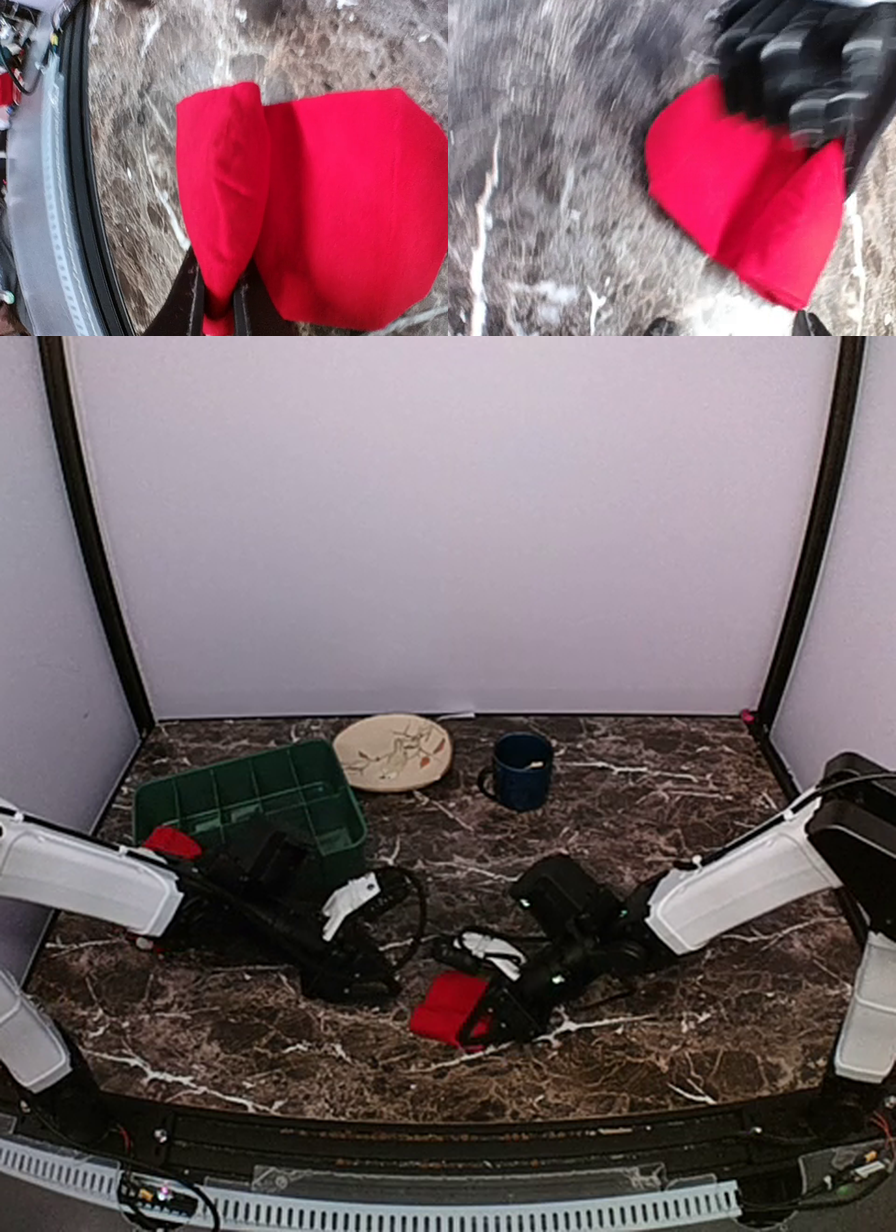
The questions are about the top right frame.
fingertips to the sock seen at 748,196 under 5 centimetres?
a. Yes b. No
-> b. No
